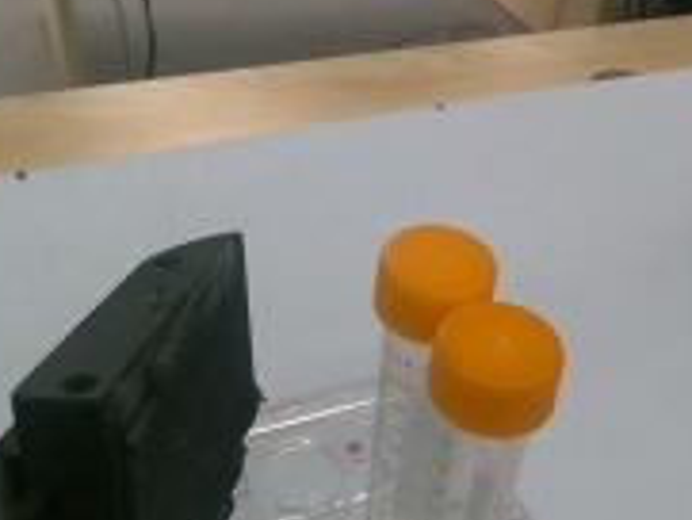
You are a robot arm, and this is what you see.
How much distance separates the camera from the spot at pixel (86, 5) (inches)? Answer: 66.3 inches
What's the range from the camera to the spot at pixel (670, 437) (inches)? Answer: 10.5 inches
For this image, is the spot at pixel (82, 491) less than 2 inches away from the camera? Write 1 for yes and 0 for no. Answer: 0
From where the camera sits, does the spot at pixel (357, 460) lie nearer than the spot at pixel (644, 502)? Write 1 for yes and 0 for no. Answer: 1
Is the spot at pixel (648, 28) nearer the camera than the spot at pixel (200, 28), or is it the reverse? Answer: the spot at pixel (648, 28)
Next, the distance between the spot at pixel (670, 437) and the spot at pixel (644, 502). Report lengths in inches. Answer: 1.2 inches
